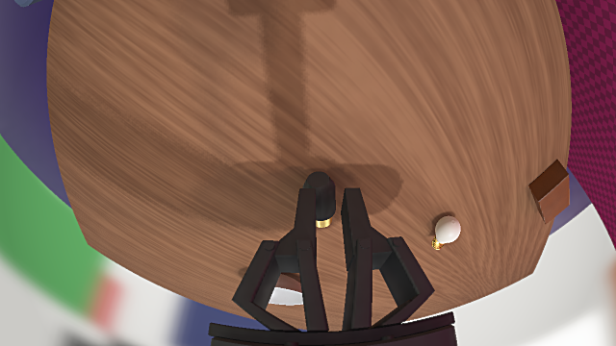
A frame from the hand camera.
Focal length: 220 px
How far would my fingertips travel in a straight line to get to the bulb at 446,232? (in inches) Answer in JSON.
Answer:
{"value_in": 4.2}
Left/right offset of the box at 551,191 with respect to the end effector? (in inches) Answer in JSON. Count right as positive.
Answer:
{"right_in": 7.8}
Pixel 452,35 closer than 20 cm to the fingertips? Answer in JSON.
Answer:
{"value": true}
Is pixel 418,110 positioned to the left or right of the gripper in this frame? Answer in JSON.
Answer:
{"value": "right"}
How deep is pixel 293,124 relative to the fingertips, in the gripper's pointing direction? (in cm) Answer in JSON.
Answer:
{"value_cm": 2.2}
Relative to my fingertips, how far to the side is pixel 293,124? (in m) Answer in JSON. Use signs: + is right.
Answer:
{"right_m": -0.019}
